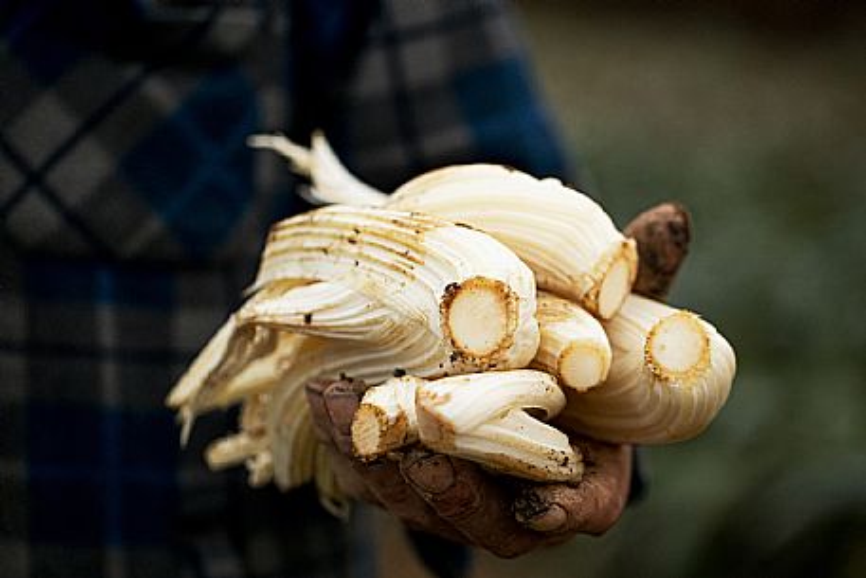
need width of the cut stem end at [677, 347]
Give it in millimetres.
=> 22 millimetres
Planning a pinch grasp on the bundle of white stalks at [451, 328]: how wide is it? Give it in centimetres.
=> 10 centimetres
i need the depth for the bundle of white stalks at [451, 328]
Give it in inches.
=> 26 inches
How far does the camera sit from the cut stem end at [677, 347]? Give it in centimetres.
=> 69 centimetres
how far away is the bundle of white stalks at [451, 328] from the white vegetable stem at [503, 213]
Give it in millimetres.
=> 68 millimetres
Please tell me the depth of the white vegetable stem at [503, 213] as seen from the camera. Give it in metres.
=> 0.71 metres
